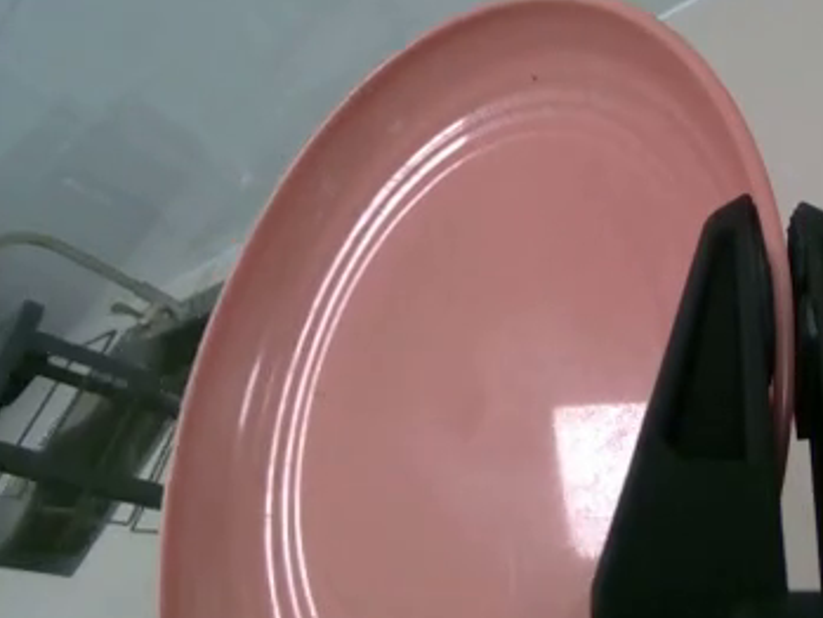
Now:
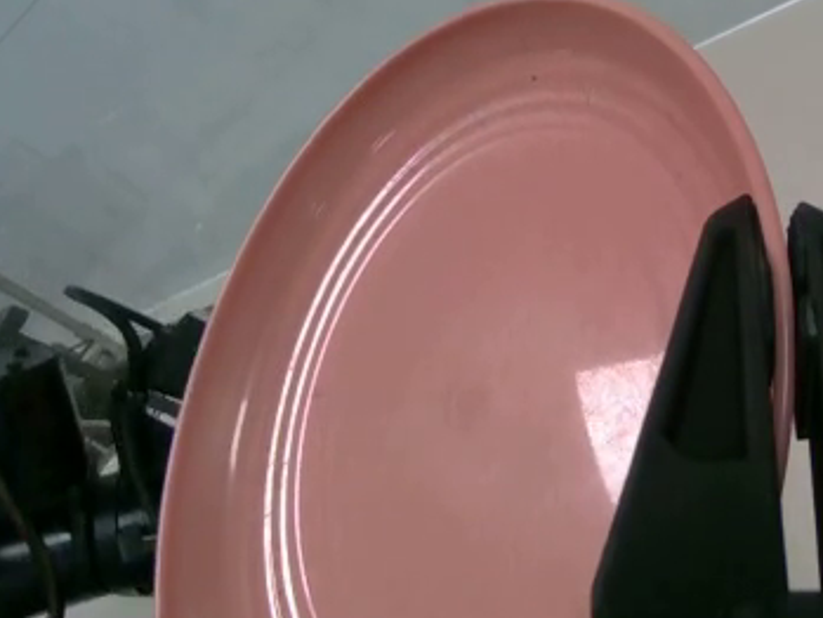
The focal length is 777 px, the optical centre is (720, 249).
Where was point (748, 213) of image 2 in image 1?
on the gripper
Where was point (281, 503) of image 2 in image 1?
moved
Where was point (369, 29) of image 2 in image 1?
out of view
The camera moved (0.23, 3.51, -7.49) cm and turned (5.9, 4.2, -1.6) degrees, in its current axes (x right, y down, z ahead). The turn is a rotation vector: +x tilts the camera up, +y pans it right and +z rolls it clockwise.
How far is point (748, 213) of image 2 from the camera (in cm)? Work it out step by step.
In image 1: it moves with the camera, so can't triangulate
Depth by eye ≈ 11.3 cm
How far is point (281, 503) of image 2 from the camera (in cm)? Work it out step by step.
In image 1: it moved, so can't triangulate
Depth by eye ≈ 17.3 cm
